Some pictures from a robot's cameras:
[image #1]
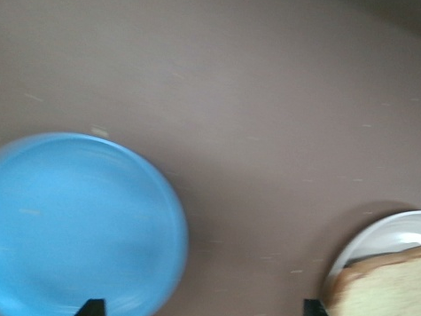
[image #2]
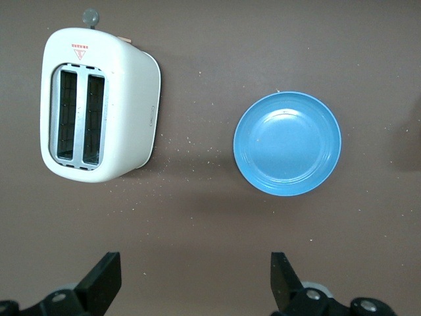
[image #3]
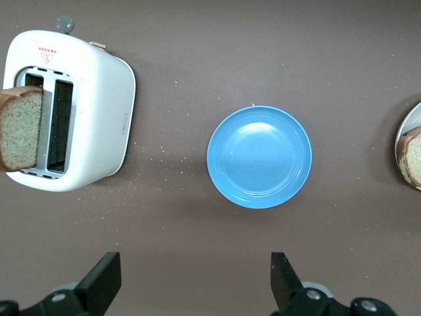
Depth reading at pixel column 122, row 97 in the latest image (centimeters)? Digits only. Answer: 43.2
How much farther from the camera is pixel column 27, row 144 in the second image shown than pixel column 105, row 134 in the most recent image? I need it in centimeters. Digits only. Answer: 16.2
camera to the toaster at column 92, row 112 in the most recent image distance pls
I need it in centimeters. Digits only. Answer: 35.2
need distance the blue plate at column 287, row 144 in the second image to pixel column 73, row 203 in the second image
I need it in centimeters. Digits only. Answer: 48.4
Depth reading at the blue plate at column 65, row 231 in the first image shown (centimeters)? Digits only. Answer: 33.7
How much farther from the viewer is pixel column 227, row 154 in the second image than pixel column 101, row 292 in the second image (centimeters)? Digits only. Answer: 39.4
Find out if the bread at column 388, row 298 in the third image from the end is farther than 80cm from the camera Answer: nope
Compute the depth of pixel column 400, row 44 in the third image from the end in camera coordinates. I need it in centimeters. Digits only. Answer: 35.9
